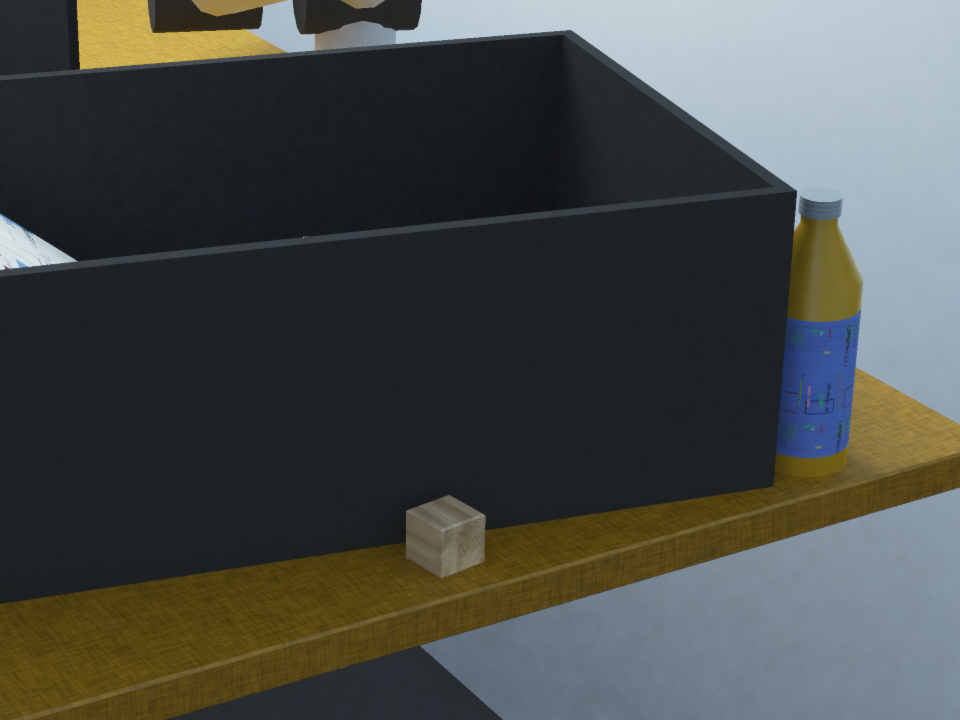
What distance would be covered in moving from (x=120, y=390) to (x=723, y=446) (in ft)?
1.406

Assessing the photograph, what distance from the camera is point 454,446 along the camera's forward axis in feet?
5.127

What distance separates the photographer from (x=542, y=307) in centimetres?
154.5

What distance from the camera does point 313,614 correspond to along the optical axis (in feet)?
4.886

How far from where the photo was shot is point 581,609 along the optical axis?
2731 mm

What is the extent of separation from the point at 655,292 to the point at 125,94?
0.474 meters

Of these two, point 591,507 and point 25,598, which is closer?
point 25,598

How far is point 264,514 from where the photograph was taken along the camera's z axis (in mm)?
1533

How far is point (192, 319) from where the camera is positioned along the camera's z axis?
1462 millimetres

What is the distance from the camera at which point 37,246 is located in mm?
1724

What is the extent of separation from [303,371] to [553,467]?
197 mm

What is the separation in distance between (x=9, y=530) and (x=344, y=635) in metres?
0.218

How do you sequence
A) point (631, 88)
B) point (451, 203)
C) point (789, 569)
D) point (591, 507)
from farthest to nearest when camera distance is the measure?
point (789, 569)
point (451, 203)
point (631, 88)
point (591, 507)

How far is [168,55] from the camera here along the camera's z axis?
258.9cm

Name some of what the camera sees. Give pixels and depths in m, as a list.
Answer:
- bottle (819, 341): 1.639 m

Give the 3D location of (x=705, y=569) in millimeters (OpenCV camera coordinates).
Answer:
(237, 220, 2494)

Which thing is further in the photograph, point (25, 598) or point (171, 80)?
point (171, 80)

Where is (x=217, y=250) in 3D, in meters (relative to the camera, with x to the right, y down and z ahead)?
(-0.161, -0.067, 1.455)
